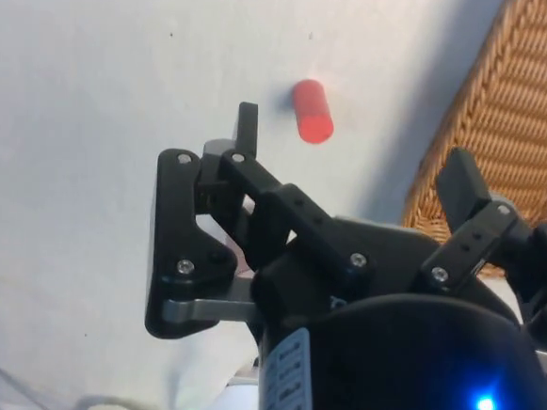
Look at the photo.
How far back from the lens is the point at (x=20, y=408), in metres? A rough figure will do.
about 0.81 m
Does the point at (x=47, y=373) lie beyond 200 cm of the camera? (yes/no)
no
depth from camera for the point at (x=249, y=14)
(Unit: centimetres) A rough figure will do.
about 47 cm
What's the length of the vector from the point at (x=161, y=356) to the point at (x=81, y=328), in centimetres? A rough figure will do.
about 11 cm
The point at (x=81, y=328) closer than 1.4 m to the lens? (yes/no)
yes
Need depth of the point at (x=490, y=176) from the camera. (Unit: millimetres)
about 569 mm
